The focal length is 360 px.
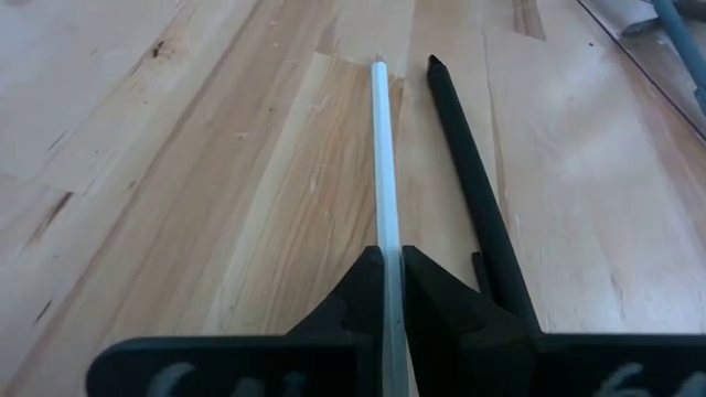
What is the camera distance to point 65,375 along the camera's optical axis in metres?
0.061

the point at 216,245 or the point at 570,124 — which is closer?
the point at 216,245

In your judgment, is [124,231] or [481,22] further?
[481,22]

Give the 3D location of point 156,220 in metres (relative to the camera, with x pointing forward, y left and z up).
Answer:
(0.077, 0.043, -0.004)

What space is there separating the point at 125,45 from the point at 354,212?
0.253ft

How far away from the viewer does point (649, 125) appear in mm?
130

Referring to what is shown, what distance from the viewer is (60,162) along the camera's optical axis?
0.078 m

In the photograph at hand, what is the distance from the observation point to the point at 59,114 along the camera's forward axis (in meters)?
0.083

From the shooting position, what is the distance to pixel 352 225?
0.278ft

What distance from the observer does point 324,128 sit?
98mm

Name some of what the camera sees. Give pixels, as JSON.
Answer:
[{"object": "whitish slim pen", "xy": [382, 165]}]

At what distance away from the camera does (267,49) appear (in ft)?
0.347

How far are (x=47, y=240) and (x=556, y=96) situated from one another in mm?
150

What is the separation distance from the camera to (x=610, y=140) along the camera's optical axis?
121mm

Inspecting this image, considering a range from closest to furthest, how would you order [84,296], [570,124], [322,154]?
[84,296]
[322,154]
[570,124]

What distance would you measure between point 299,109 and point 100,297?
63mm

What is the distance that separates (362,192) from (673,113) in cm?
13.4

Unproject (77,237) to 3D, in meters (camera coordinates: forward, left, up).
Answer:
(0.072, 0.056, -0.007)
